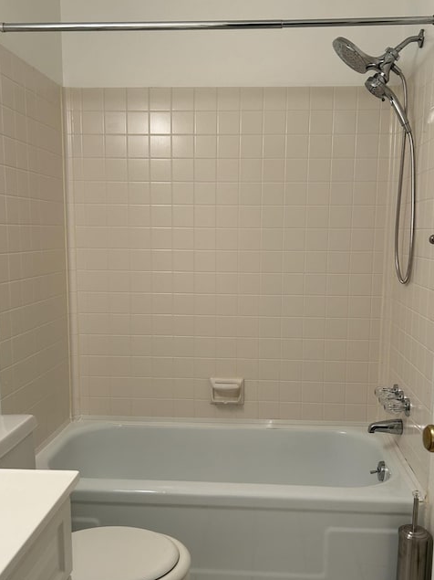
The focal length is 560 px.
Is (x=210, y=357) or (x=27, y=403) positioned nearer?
(x=27, y=403)

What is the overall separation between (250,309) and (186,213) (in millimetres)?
541

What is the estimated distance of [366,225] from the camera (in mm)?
2593

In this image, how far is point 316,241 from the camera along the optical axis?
2.62 metres

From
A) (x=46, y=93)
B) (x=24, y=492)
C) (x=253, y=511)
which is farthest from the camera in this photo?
(x=46, y=93)

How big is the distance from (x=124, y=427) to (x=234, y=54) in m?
1.80

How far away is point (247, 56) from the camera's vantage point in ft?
8.45

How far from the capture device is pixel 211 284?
105 inches

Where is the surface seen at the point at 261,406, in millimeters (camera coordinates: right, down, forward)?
(215, 563, 2703)

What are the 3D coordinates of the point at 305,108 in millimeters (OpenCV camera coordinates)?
(402, -817, 2567)

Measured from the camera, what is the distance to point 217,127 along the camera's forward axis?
2604 mm

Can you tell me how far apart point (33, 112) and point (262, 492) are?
5.69 feet

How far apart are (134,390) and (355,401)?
108cm

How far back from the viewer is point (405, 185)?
2.40 m

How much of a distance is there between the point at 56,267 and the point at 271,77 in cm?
129

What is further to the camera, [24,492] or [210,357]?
[210,357]

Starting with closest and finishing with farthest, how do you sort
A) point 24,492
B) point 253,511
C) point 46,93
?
point 24,492 → point 253,511 → point 46,93

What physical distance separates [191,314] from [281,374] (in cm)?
52

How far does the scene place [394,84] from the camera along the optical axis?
2.50 meters

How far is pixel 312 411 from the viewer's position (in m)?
2.68

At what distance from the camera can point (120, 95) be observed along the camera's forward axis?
263 cm

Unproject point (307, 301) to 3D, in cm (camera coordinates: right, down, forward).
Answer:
(43, 6, 265)
